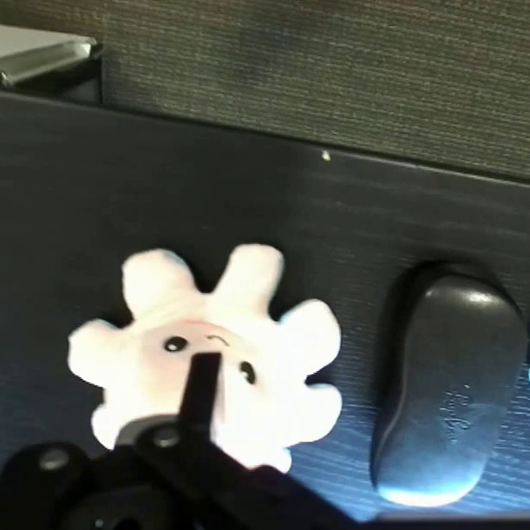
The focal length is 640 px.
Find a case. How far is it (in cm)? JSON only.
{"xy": [454, 381], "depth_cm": 39.5}
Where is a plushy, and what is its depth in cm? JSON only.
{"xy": [296, 368], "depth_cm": 39.7}
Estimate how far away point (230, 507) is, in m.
0.089
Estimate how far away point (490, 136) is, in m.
1.072
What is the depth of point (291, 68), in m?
1.025
